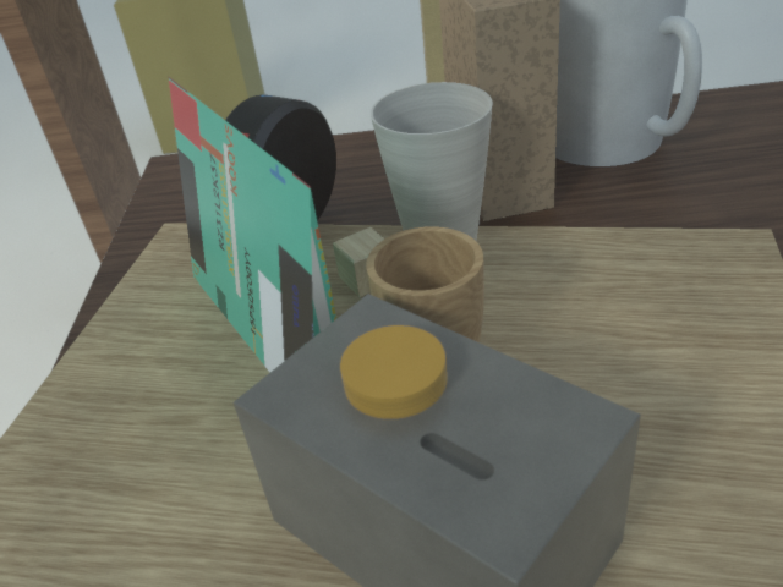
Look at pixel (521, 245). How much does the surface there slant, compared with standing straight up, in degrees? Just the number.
90
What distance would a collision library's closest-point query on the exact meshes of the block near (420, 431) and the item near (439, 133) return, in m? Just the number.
0.103
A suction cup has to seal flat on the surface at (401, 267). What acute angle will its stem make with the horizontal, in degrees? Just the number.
2
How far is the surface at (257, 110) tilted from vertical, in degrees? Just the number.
80
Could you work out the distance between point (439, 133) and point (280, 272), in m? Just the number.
0.108
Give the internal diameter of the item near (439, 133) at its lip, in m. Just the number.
0.061
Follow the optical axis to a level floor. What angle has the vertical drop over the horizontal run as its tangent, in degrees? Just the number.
38
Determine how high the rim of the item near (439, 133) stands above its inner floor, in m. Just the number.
0.086
